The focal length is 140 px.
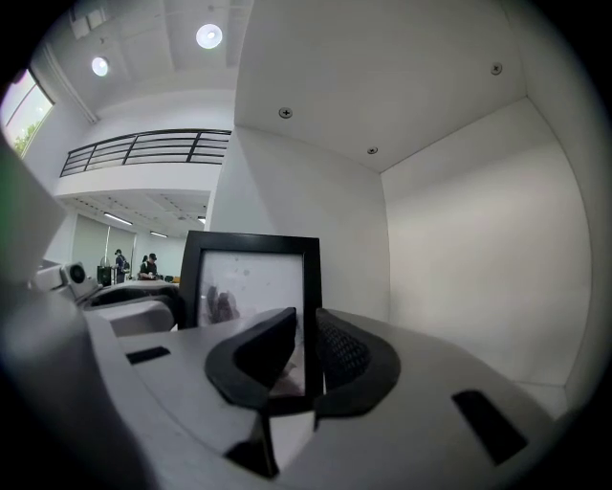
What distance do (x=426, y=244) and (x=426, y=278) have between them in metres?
0.044

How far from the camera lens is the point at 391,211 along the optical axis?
21.1 cm

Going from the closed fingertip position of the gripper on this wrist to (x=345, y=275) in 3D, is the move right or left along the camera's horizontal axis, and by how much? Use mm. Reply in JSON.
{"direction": "right", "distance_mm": 56}

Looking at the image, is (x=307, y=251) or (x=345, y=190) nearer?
(x=307, y=251)

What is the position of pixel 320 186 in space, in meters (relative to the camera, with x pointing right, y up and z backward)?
(0.019, 0.067, -0.174)

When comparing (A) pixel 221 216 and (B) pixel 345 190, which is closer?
(A) pixel 221 216

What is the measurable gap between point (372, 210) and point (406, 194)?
0.058 m

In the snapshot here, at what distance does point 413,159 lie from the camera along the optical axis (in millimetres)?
169

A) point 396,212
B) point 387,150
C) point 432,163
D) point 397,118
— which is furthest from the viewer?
point 396,212

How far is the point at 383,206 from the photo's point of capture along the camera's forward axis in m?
0.221

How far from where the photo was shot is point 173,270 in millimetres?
2906

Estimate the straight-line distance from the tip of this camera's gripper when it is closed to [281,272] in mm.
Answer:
31

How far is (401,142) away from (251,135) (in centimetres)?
19.3

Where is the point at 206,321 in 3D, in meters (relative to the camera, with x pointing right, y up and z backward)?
(-0.075, -0.061, -0.088)

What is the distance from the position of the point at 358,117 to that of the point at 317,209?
0.117 meters

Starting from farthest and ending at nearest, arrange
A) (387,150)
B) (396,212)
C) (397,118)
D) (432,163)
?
(396,212) → (387,150) → (432,163) → (397,118)

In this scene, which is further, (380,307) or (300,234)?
(380,307)

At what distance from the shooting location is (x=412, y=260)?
17.4cm

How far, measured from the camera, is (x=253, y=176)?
14.1cm

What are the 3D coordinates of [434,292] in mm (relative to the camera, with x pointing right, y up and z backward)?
(160, -66, -139)

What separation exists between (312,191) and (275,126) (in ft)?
0.303

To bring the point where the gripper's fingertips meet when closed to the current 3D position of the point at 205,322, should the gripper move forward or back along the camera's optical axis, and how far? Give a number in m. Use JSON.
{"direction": "back", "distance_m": 0.019}

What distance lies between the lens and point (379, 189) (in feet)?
0.732

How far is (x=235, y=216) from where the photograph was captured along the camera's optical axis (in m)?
0.130

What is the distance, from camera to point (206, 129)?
201.0cm

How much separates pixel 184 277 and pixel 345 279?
0.547ft

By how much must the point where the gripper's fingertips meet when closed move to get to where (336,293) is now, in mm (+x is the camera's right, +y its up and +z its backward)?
(43, -11, -58)
